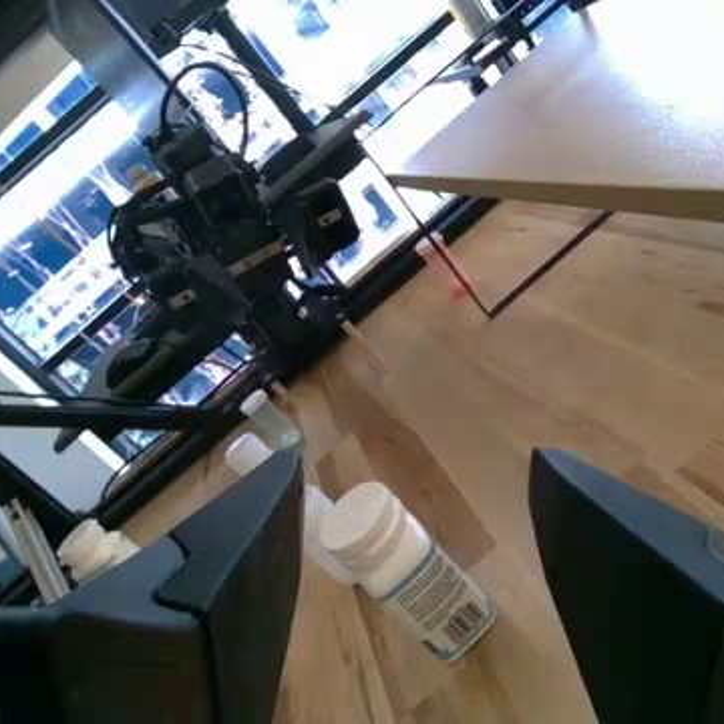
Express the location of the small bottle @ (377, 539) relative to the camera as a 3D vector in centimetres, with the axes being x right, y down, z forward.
(0.6, 7.7, 28.3)
